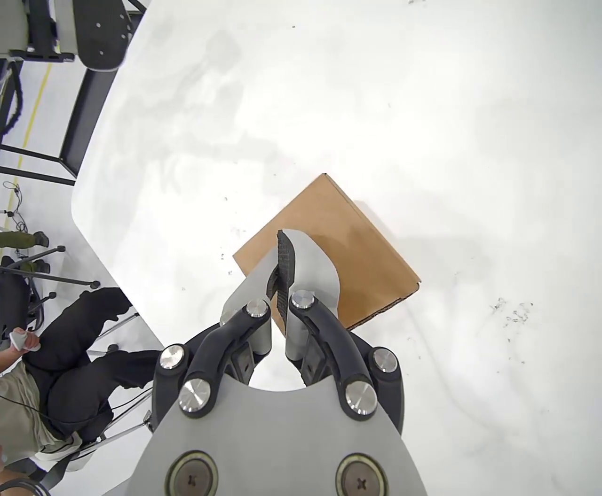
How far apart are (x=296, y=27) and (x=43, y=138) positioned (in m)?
2.711

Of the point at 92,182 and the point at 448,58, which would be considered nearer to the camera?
the point at 448,58

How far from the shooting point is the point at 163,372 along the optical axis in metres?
0.068

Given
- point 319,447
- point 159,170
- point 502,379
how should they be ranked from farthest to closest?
point 159,170, point 502,379, point 319,447

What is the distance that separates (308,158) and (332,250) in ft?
0.407

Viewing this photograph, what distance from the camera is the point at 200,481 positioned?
0.143 feet

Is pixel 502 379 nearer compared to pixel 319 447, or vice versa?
pixel 319 447

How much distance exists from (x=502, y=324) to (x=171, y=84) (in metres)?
0.449

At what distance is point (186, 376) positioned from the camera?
0.061 meters

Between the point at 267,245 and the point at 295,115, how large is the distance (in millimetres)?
157

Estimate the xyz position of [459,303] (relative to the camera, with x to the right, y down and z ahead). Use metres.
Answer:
(0.133, 0.049, 0.169)

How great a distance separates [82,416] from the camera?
27.71 inches

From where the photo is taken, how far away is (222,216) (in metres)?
0.268

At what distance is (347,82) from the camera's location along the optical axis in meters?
0.206

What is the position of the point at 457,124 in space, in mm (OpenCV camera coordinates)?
(135, -93, 169)

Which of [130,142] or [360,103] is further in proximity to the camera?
[130,142]

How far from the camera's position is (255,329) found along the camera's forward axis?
78 millimetres

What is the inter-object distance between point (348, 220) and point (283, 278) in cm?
5.6

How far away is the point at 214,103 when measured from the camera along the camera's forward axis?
0.271 meters

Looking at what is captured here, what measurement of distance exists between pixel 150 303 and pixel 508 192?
413mm

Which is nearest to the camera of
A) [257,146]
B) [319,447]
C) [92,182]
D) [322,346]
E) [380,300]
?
[319,447]

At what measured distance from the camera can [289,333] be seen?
84 mm

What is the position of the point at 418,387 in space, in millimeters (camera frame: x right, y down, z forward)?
(108, 121, 179)
